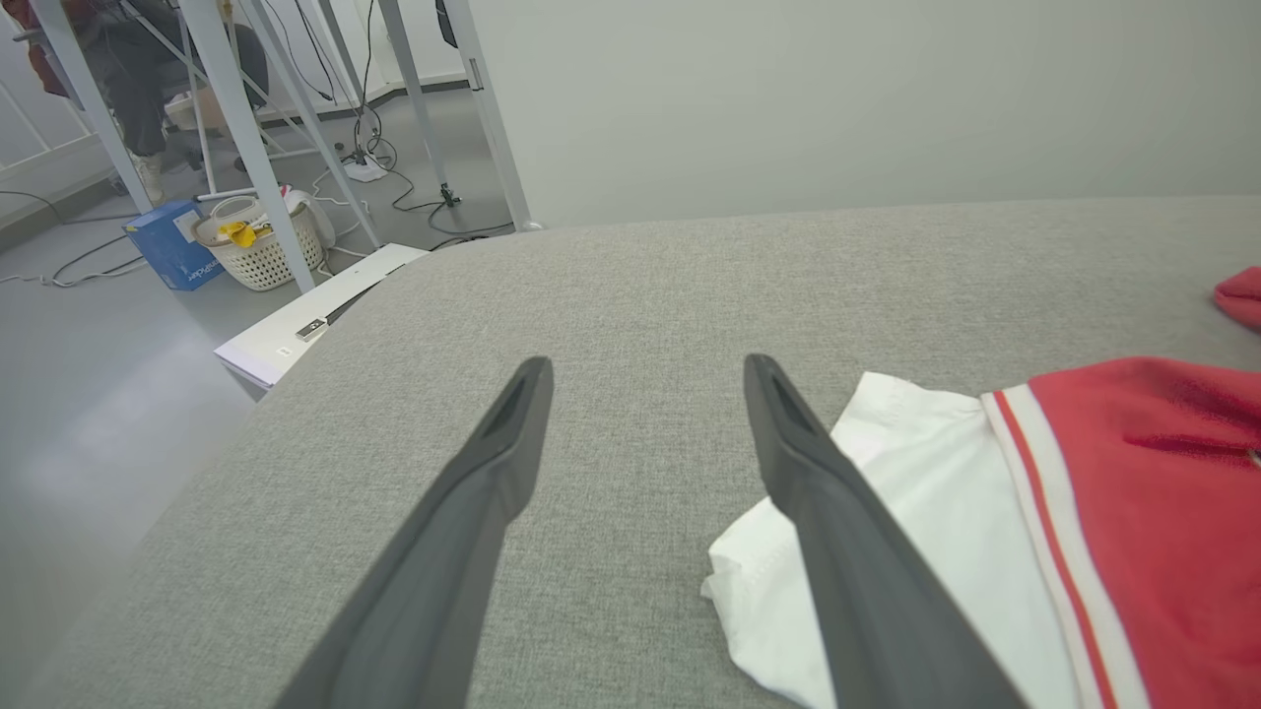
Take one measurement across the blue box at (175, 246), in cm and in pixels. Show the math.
Physical span ≈ 19.3 cm
Opposite edges: (156, 209), (196, 287)
Span in the image = √((196 - 156)² + (287 - 209)²) = 88 px
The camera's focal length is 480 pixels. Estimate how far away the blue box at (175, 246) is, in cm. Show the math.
Distance from the camera = focal length × physical span / span in the image = 480 × 19.3 / 88 = 105.3 cm
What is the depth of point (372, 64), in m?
2.321
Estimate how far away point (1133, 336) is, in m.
0.201
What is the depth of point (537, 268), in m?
0.333
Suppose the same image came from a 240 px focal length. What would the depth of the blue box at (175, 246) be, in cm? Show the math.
Distance from the camera = focal length × physical span / span in the image = 240 × 19.3 / 88 = 52.6 cm
